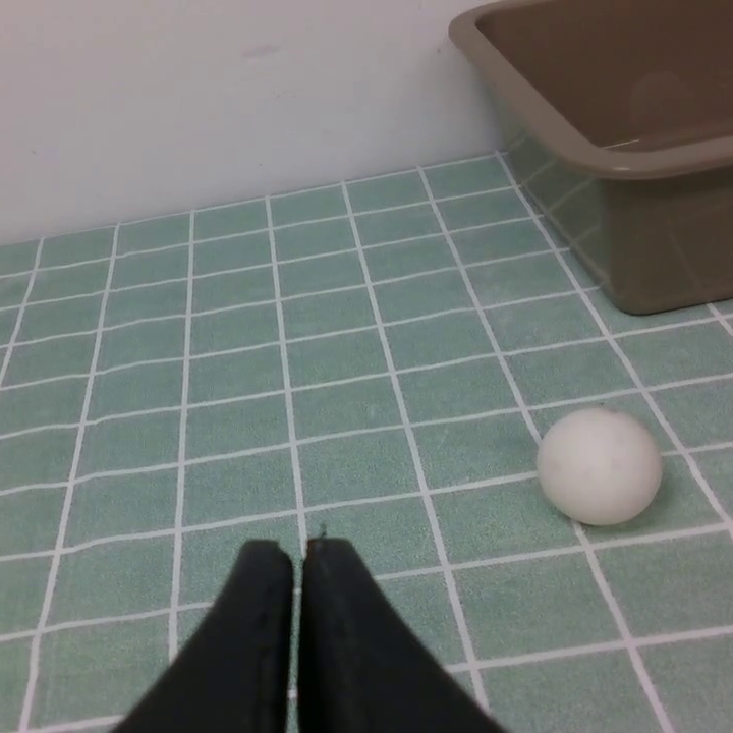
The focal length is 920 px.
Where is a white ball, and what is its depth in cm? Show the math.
Pixel: (600, 456)
Opposite edges: (599, 407), (599, 524)
Apparent size = 524 - 407 = 117 px
Real size: about 4.0 cm
Distance from the camera = focal length * real size / apparent size = 920 * 4.0 / 117 = 31.5 cm
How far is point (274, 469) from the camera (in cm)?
36.5
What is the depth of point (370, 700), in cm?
7.7
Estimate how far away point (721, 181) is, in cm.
35.2
